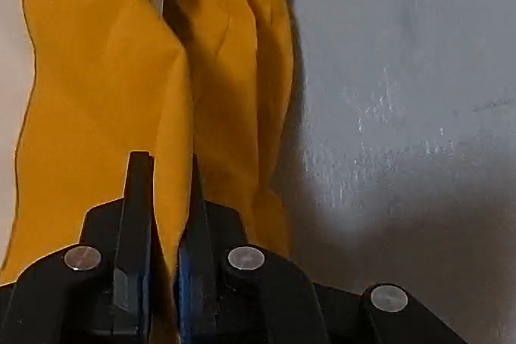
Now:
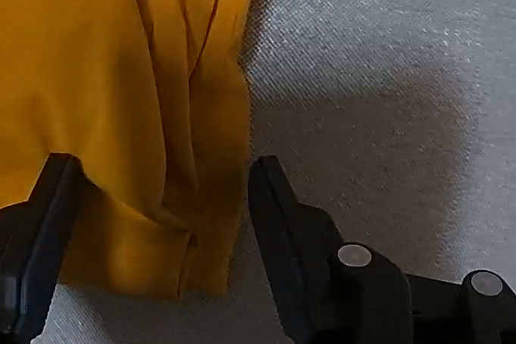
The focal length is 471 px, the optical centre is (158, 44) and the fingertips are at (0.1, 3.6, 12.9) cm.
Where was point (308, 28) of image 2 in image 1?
[321, 156]
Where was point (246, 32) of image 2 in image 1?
[277, 169]
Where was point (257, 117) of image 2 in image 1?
[294, 233]
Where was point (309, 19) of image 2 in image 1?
[320, 150]
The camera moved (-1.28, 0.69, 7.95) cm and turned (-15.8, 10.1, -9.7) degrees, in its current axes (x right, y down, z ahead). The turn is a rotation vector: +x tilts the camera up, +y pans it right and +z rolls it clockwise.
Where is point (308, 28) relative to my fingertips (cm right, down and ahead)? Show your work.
In image 1: (321, 156)
Lens distortion: too large to triangulate
Estimated depth: about 13.7 cm
Right of the camera = (x - centre x) * depth / focal length = (308 - 158) * 13.7 / 471 = 4.4 cm
Down from the camera = (y - centre y) * depth / focal length = (28 - 44) * 13.7 / 471 = -0.5 cm
From the fingertips = (right, down, depth) - fingertips = (4.4, -0.5, 13.7) - (0.1, 3.6, 12.9) = (4.3, -4.1, 0.8) cm
Would closing now pinch that exact spot? no
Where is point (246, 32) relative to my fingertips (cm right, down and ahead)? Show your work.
In image 1: (277, 169)
Lens distortion: too large to triangulate
Estimated depth: about 13.9 cm
Right of the camera = (x - centre x) * depth / focal length = (246 - 158) * 13.9 / 471 = 2.6 cm
Down from the camera = (y - centre y) * depth / focal length = (32 - 44) * 13.9 / 471 = -0.4 cm
From the fingertips = (right, down, depth) - fingertips = (2.6, -0.4, 13.9) - (0.1, 3.6, 12.9) = (2.5, -4.0, 1.0) cm
Would closing now pinch that exact spot? no
